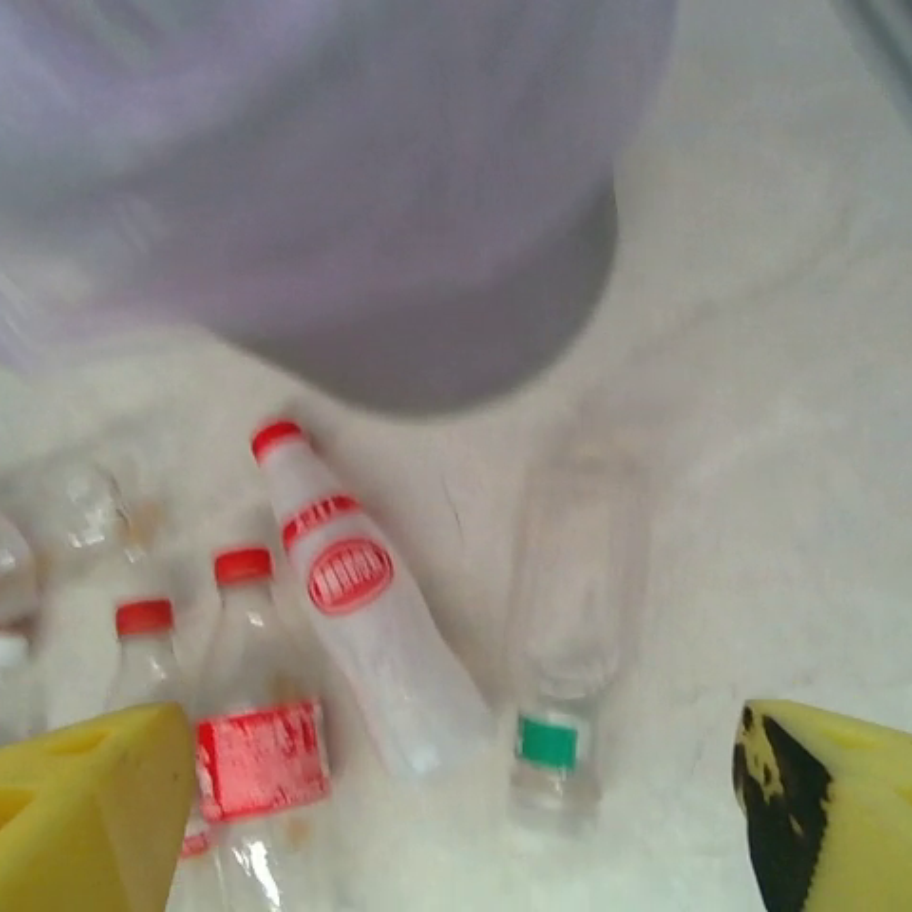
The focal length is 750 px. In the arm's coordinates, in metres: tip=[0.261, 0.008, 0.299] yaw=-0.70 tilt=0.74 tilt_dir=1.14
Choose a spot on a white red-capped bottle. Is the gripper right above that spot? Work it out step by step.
White red-capped bottle: pixel (354, 599)
Where the gripper would land: (601, 670)
Offset right in the image ≈ -0.109 m
Offset up in the image ≈ 0.034 m
Image right, in the arm's axes = (cos(yaw), sin(yaw)) = (cos(-0.70), sin(-0.70)) = (0.765, -0.644)
Image up, in the arm's axes = (-sin(yaw), cos(yaw)) = (0.644, 0.765)
Move = offset right × image right + offset up × image up = -0.109 × (0.765, -0.644) + 0.034 × (0.644, 0.765) = (-0.061, 0.096) m
Goal = tip + move = (0.261, 0.008) + (-0.061, 0.096) = (0.200, 0.104) m
Length of the move = √((-0.061)² + 0.096²) = 0.114 m
Lined up (within 0.02 m)? 0.114 ≥ 0.02, so no
